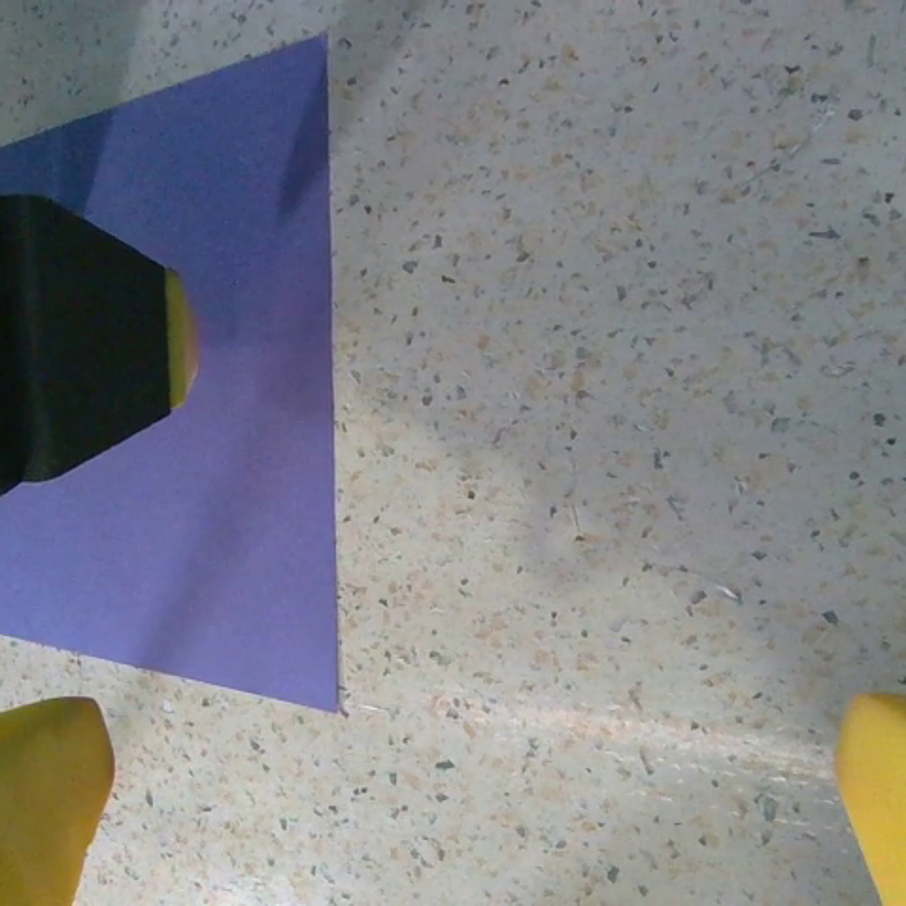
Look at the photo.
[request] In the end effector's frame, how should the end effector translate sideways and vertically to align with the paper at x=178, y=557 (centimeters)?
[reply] You'd move 9.4 cm left and 6.3 cm down.
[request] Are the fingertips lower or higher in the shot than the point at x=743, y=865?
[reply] In the shot, the fingertips appear higher than the point at x=743, y=865.
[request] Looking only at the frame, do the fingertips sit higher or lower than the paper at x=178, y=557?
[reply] In the frame, the fingertips appear lower than the paper at x=178, y=557.
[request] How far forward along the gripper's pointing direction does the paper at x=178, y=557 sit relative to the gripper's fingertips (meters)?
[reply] Something like 0.133 m.
